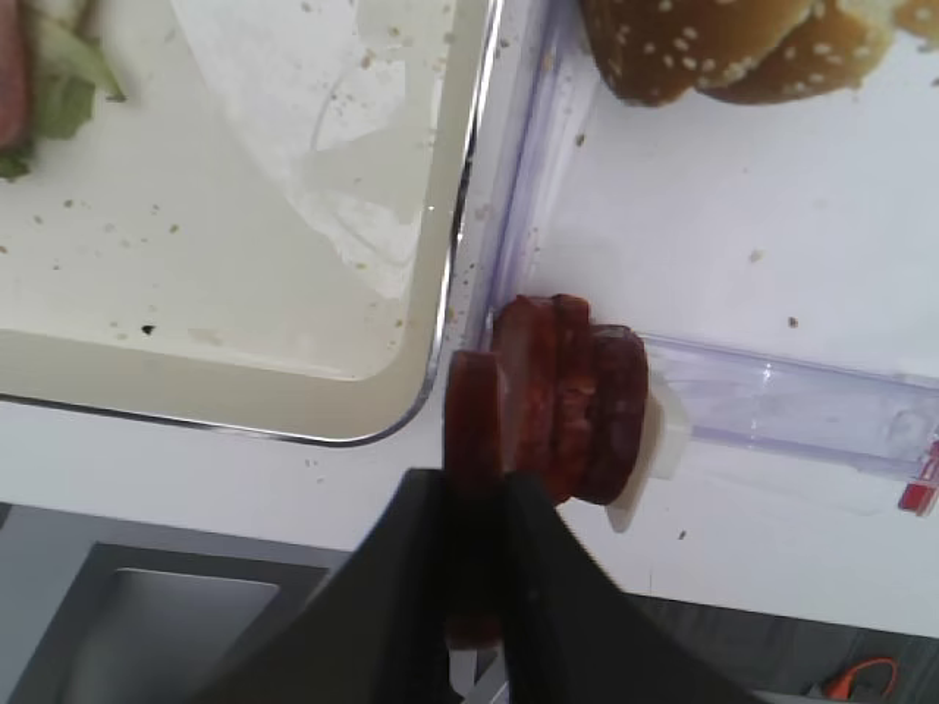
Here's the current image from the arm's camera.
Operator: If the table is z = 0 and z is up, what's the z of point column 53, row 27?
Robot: 2 centimetres.
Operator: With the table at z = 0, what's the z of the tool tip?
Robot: 12 centimetres.
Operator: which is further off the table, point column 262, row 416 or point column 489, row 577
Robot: Point column 489, row 577.
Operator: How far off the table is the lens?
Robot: 21 centimetres.
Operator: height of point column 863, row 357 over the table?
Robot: 0 centimetres.
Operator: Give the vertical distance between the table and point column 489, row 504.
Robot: 13 centimetres.
